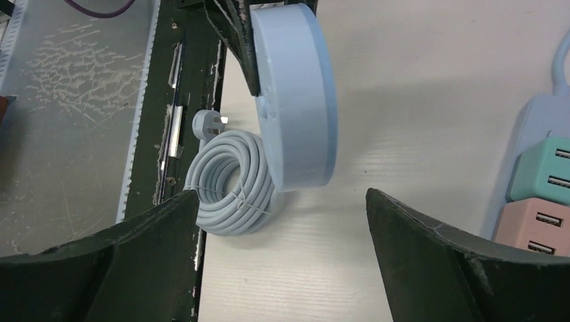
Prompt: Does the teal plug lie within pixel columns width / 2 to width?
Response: Yes.

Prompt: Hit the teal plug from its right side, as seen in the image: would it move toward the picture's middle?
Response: Yes.

